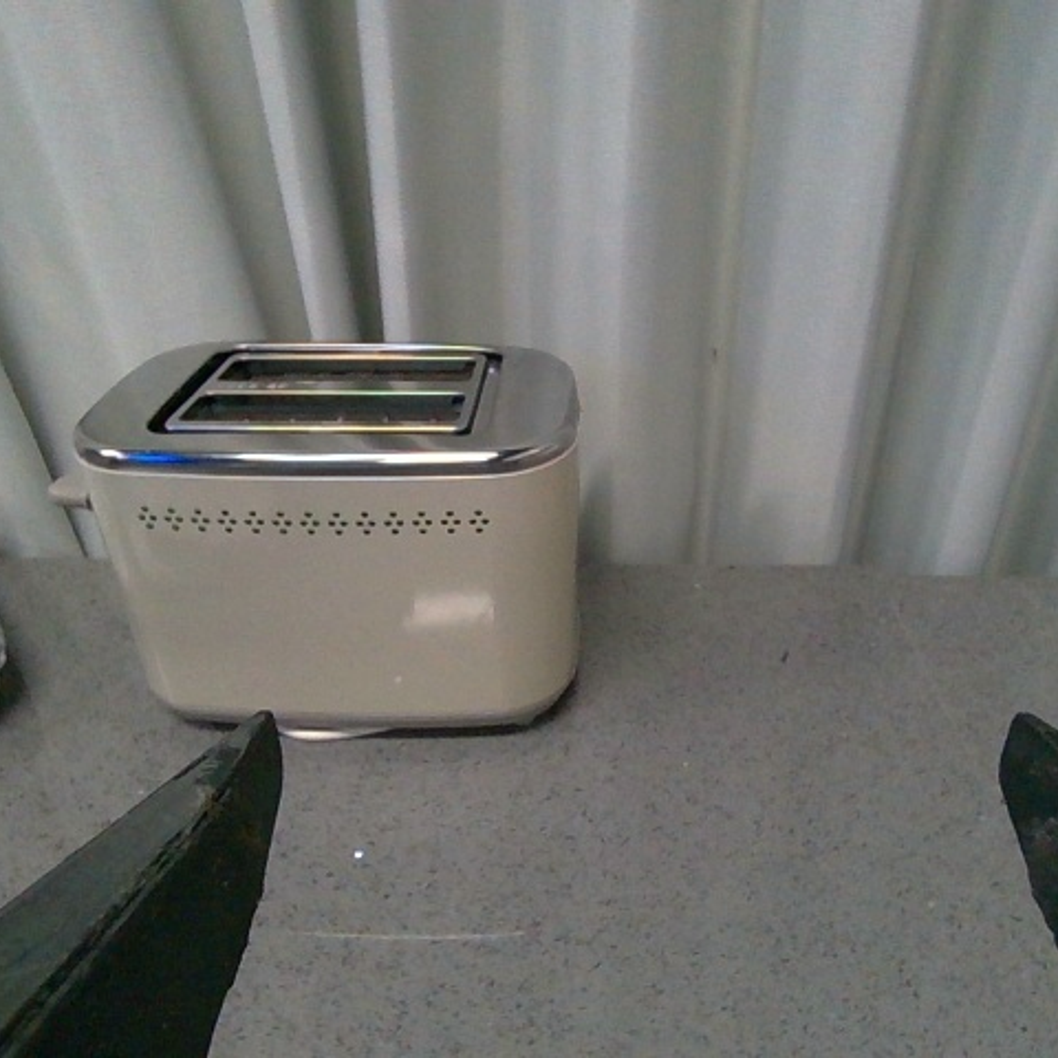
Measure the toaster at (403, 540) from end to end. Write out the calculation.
True size ≈ 23.5 cm
Opposite edges: (104, 540), (576, 540)
Size in the image = 576 − 104 = 472 px
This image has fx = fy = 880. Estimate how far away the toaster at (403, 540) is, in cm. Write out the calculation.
Distance = focal length × true size ÷ size in the image = 880 × 23.5 ÷ 472 = 43.8 cm
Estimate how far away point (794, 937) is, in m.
0.39
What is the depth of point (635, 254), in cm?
55.0
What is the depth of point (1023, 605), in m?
0.61
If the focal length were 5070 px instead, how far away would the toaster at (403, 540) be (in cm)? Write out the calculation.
Distance = focal length × true size ÷ size in the image = 5070 × 23.5 ÷ 472 = 252.4 cm
